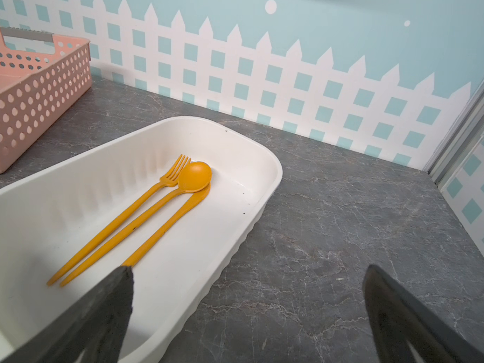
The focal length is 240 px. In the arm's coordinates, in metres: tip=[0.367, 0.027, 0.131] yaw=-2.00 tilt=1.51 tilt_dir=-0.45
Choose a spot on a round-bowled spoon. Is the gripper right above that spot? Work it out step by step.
Round-bowled spoon: pixel (196, 175)
Going straight down, the gripper lands: below the image
Offset right in the image ≈ -0.044 m
Offset up in the image ≈ 0.182 m
Image right, in the arm's axes = (cos(yaw), sin(yaw)) = (cos(-2.00), sin(-2.00)) = (-0.416, -0.909)
Image up, in the arm's axes = (-sin(yaw), cos(yaw)) = (0.909, -0.416)
Move = offset right × image right + offset up × image up = -0.044 × (-0.416, -0.909) + 0.182 × (0.909, -0.416) = (0.184, -0.036) m
Goal = tip + move = (0.367, 0.027) + (0.184, -0.036) = (0.551, -0.009) m
Length of the move = √(0.184² + (-0.036)²) = 0.187 m
Lined up (within 0.02 m)? 0.187 ≥ 0.02, so no
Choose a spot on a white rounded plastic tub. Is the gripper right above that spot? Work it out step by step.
White rounded plastic tub: pixel (236, 140)
Going straight down, the gripper lands: below the image
Offset right in the image ≈ 0.000 m
Offset up in the image ≈ 0.209 m
Image right, in the arm's axes = (cos(yaw), sin(yaw)) = (cos(-2.00), sin(-2.00)) = (-0.416, -0.909)
Image up, in the arm's axes = (-sin(yaw), cos(yaw)) = (0.909, -0.416)
Move = offset right × image right + offset up × image up = 0.000 × (-0.416, -0.909) + 0.209 × (0.909, -0.416) = (0.190, -0.087) m
Goal = tip + move = (0.367, 0.027) + (0.190, -0.087) = (0.557, -0.060) m
Length of the move = √(0.190² + (-0.087)²) = 0.209 m
Lined up (within 0.02 m)? 0.209 ≥ 0.02, so no
